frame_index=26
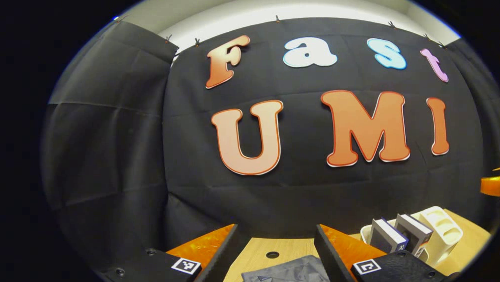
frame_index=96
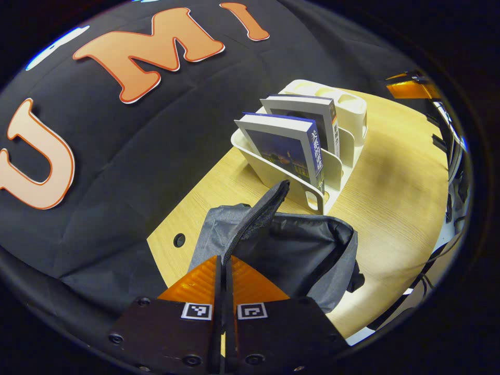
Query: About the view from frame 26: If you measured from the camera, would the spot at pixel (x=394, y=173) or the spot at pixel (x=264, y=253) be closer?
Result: The spot at pixel (x=394, y=173)
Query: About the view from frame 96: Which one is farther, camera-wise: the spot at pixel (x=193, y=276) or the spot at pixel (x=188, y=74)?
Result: The spot at pixel (x=188, y=74)
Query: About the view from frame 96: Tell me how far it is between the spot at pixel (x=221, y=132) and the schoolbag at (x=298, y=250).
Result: 48.8 centimetres
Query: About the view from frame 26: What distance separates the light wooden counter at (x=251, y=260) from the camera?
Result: 49.5 centimetres
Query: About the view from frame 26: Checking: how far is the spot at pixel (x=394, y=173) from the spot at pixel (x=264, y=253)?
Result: 69.2 centimetres
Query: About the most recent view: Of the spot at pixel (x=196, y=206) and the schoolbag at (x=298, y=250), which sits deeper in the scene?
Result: The spot at pixel (x=196, y=206)
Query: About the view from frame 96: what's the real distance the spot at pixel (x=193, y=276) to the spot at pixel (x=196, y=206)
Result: 49.5 centimetres
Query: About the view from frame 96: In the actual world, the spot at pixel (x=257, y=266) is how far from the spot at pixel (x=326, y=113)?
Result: 38.7 centimetres
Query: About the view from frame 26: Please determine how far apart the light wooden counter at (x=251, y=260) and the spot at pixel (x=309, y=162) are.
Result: 53.1 centimetres
